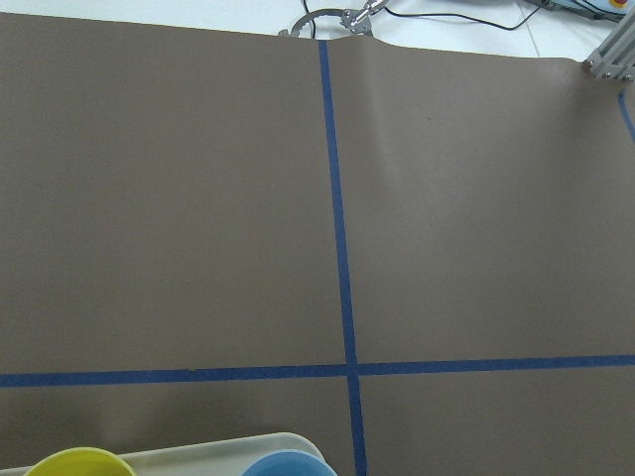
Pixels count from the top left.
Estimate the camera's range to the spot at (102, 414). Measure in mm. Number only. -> 349
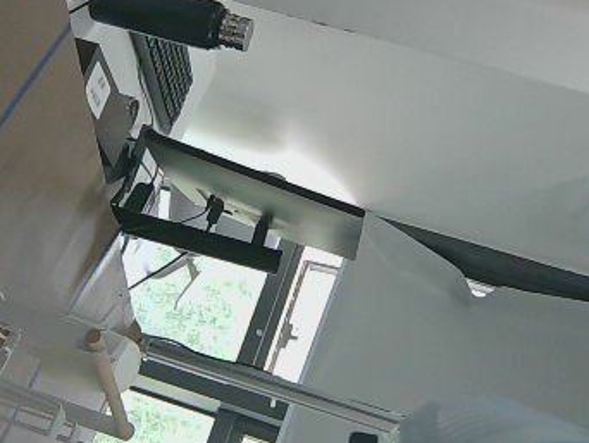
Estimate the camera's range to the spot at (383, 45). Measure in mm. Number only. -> 2407
